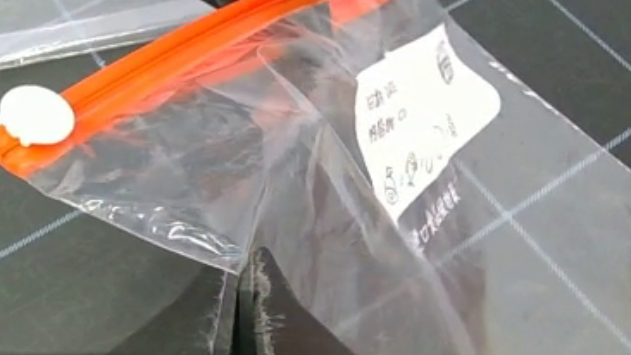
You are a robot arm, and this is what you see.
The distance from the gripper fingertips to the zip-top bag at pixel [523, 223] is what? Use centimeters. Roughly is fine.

18

